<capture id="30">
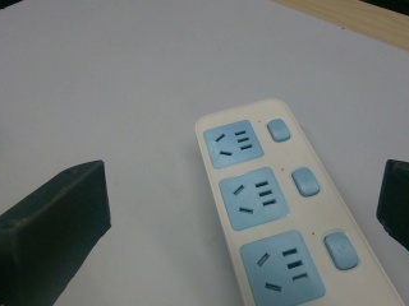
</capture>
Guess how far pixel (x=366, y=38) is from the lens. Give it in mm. That's 272 mm.
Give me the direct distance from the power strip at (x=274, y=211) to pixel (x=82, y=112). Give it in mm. The distance is about 204 mm.
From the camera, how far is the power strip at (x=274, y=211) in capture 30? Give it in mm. Around 154 mm.
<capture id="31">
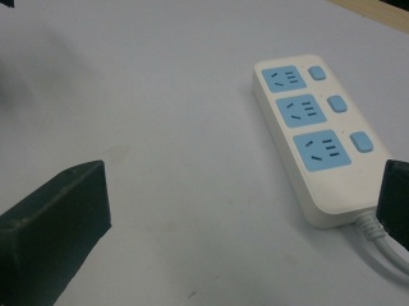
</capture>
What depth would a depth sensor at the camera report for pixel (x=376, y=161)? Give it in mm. I'd say 193 mm.
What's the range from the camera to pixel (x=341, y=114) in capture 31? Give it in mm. It's 222 mm away.
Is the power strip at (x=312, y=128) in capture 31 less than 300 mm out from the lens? Yes.
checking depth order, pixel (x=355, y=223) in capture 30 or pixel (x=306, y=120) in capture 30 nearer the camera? Pixel (x=355, y=223) in capture 30 is the nearer one.
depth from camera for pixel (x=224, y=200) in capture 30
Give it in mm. I'd estimate 162 mm.
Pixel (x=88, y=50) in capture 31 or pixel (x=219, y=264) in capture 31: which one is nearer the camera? I'd say pixel (x=219, y=264) in capture 31.
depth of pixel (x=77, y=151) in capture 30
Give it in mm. It's about 239 mm away.
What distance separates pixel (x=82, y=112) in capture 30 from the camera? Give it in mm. Estimated at 267 mm.
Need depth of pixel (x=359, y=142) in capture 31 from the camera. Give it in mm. The camera is 201 mm from pixel (x=359, y=142) in capture 31.
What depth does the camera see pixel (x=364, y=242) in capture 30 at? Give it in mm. Roughly 136 mm from the viewpoint.
